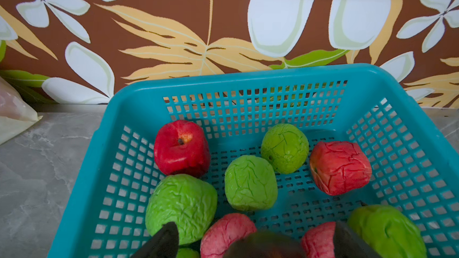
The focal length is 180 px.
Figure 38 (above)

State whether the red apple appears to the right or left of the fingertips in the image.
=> right
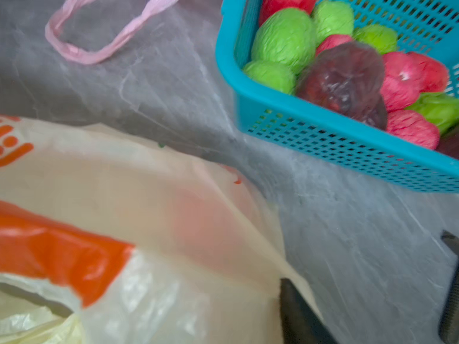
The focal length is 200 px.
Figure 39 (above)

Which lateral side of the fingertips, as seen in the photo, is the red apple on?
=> right
